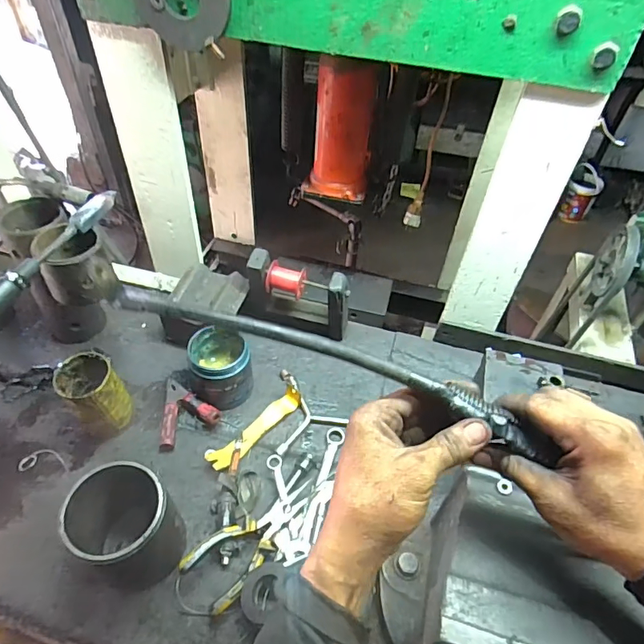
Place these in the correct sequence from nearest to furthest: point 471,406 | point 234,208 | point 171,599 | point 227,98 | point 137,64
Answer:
point 471,406 → point 171,599 → point 137,64 → point 227,98 → point 234,208

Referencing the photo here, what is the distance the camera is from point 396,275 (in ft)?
7.84

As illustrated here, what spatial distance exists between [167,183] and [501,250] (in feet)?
2.12

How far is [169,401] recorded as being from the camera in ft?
2.30

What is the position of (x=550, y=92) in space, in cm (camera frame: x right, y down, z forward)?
(30.5, -30.5, 64.6)

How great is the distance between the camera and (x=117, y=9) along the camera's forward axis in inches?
27.90

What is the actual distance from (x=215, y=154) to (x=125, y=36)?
0.46 meters

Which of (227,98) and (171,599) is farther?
(227,98)

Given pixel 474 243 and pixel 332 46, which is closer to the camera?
pixel 332 46

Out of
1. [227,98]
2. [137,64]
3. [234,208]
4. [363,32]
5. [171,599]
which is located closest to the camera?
[171,599]

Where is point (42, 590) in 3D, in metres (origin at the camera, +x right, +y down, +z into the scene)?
(-0.343, 0.331, 0.551)

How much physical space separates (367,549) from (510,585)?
124 mm

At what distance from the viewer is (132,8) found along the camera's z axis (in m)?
0.70

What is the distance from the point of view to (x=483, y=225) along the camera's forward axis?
2.642 ft

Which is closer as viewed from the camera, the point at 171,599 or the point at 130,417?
the point at 171,599

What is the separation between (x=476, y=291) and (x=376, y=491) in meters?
0.69

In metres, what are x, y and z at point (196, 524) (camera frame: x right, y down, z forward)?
(-0.170, 0.275, 0.615)

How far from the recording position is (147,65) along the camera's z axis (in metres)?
0.76

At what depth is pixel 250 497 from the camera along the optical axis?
638mm

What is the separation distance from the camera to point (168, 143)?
872mm

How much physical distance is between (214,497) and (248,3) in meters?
0.67

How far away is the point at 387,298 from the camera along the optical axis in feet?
3.78

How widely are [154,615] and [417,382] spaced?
44.9 cm
